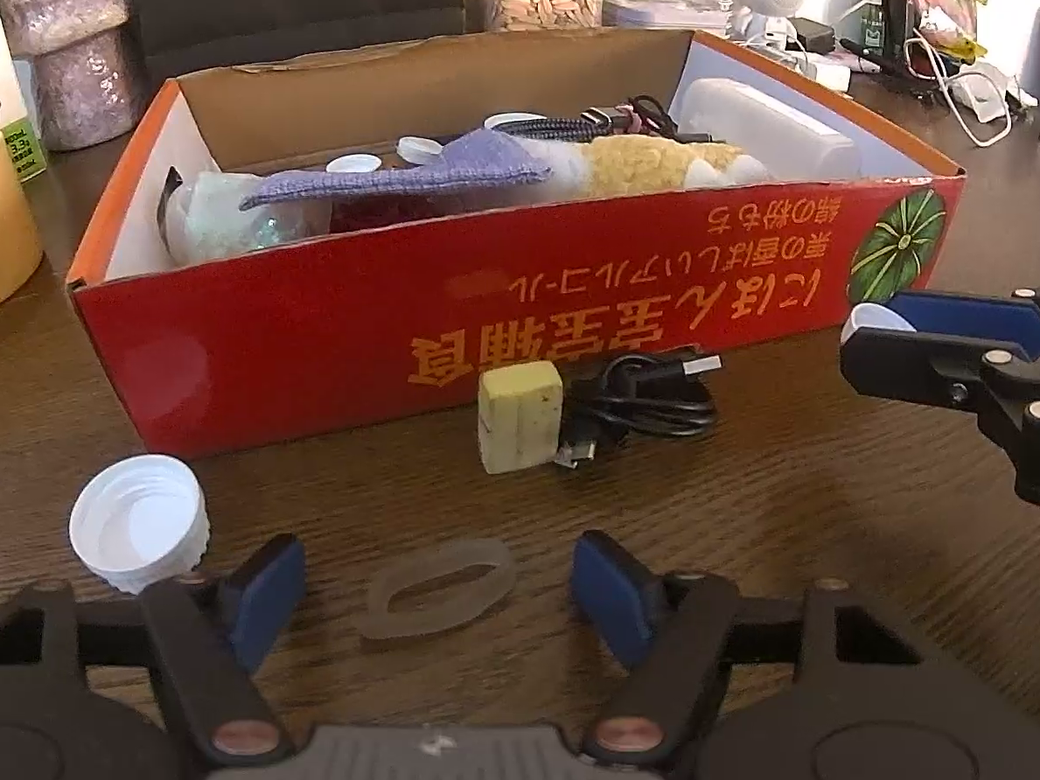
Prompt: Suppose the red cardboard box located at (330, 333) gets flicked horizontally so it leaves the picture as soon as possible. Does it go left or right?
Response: left

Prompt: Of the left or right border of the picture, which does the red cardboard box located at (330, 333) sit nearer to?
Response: left

